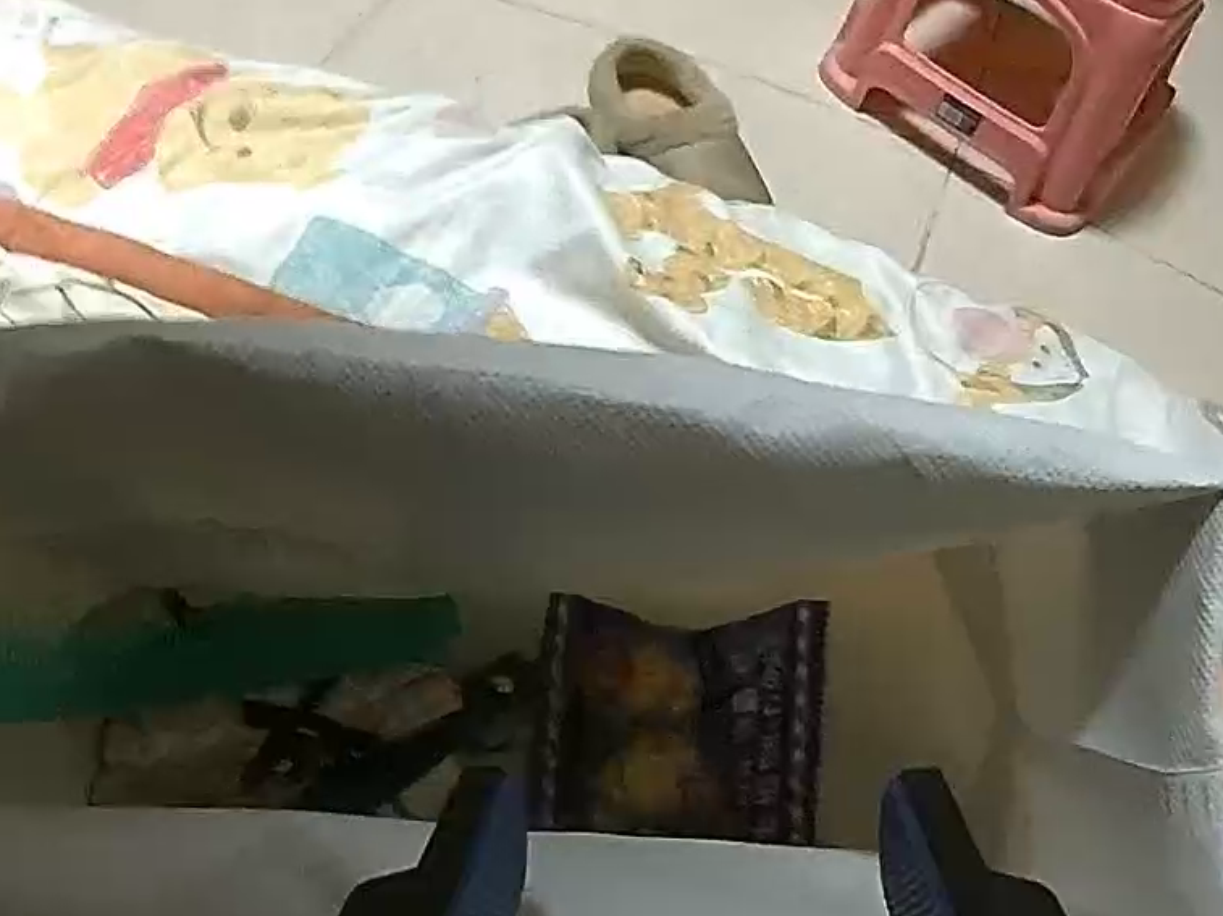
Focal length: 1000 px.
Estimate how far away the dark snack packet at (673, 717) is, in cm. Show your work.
Actual size ≈ 7.9 cm
Edge pixels: (541, 711), (823, 724)
Size in the image = √((823 - 541)² + (724 - 711)²) = 282 px
Distance from the camera = focal length · actual size / size in the image = 1000 · 7.9 / 282 = 28.0 cm
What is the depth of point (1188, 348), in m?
0.808
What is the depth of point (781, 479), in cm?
14.9
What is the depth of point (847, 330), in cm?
35.2
